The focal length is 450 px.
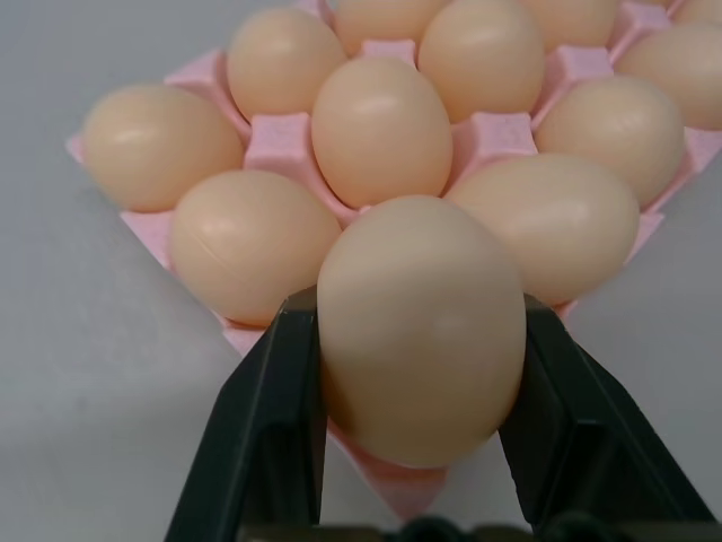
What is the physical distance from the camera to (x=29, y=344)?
0.124m

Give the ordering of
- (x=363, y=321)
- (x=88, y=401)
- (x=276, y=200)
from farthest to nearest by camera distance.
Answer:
(x=88, y=401), (x=276, y=200), (x=363, y=321)

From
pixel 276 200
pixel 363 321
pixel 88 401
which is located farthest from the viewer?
pixel 88 401

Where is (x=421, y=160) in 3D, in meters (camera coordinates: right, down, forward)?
(0.015, -0.028, 0.112)

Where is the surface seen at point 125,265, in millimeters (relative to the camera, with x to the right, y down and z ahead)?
(-73, -3, 137)

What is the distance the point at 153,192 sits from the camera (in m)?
0.110

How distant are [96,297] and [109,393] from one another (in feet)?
0.101

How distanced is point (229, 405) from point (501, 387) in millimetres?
42

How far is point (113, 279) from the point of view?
0.442 ft

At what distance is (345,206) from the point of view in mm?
120

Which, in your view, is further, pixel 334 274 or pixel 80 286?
pixel 80 286

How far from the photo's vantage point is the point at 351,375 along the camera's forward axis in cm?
7.2

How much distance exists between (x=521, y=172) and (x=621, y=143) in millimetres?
33

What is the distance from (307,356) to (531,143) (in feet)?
0.289

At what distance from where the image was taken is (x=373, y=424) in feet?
0.240

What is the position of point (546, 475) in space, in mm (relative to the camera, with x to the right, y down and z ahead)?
(27, 30, 65)

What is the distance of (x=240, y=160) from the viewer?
0.125 m

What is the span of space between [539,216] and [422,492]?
0.059 metres

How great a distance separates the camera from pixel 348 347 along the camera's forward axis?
0.072 meters

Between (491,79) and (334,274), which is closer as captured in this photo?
(334,274)

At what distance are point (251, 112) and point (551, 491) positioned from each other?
4.63 inches

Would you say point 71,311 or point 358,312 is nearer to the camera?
point 358,312

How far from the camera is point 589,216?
0.090m
